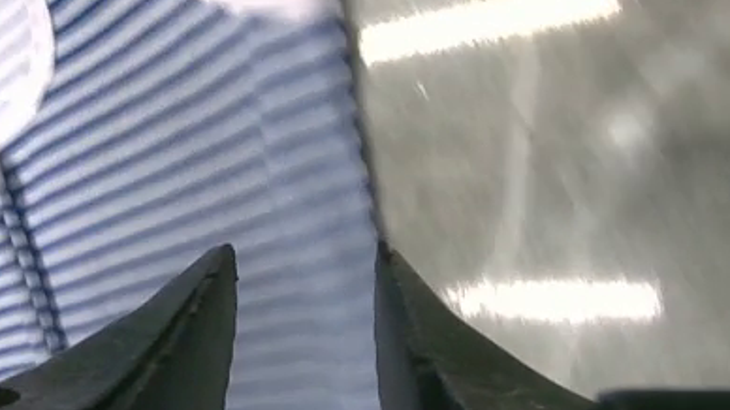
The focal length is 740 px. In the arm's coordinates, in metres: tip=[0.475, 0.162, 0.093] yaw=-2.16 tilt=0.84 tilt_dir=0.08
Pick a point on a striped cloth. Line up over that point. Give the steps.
Striped cloth: pixel (81, 100)
Spot straight below the gripper: (466, 180)
Offset right in the picture ≈ -0.162 m
Offset up in the picture ≈ 0.008 m
Picture right, in the arm's axes = (cos(yaw), sin(yaw)) = (cos(-2.16), sin(-2.16)) = (-0.556, -0.831)
Picture up, in the arm's axes = (-sin(yaw), cos(yaw)) = (0.831, -0.556)
Move = offset right × picture right + offset up × picture up = -0.162 × (-0.556, -0.831) + 0.008 × (0.831, -0.556) = (0.097, 0.130) m
Goal = tip + move = (0.475, 0.162) + (0.097, 0.130) = (0.572, 0.292) m
Distance to move = √(0.097² + 0.130²) = 0.162 m
Lined up before moving (within 0.02 m)? 0.162 ≥ 0.02, so no
